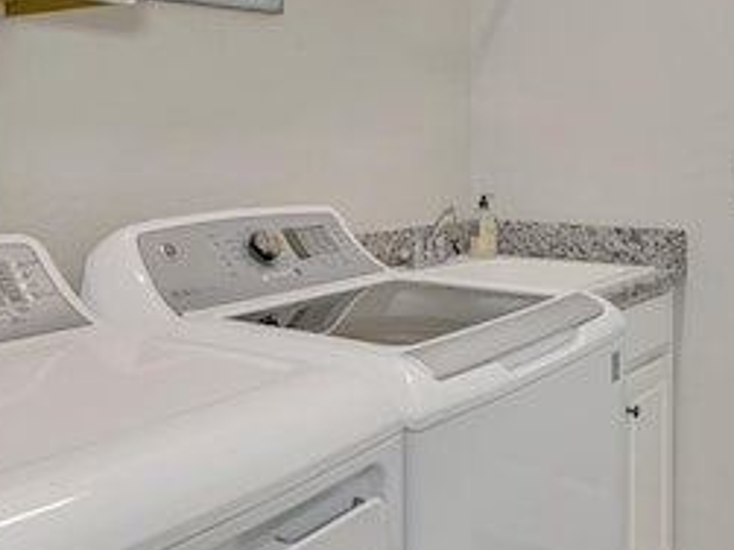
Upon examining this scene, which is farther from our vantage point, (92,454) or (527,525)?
(527,525)

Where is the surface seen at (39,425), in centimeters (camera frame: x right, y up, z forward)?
(-30, -13, 94)

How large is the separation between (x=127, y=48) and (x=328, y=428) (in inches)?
39.0

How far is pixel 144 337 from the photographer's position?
1335 mm

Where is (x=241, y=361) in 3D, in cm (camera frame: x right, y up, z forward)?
(-15, -10, 120)

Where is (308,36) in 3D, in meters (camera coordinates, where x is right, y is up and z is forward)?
(-0.13, 0.54, 2.17)

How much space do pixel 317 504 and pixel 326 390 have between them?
0.12 metres

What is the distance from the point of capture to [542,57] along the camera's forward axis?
262cm

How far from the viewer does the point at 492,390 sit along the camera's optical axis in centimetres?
129

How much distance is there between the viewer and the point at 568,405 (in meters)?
1.48

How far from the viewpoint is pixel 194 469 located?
903 millimetres

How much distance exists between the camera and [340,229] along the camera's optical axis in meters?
1.93

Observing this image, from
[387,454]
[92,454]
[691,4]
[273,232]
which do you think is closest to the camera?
[92,454]

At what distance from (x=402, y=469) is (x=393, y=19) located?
1.55 m

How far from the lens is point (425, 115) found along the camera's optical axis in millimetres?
2591

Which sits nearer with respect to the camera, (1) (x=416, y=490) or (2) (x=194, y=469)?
(2) (x=194, y=469)

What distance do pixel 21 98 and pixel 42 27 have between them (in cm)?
12

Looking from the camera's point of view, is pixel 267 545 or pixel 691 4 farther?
pixel 691 4

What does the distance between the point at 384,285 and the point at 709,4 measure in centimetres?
121

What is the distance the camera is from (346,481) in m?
1.08

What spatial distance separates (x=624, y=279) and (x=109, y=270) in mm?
1191

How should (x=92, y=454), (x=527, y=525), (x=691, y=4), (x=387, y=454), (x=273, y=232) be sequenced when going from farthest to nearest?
(x=691, y=4) > (x=273, y=232) > (x=527, y=525) > (x=387, y=454) > (x=92, y=454)

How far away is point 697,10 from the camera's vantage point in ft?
7.74
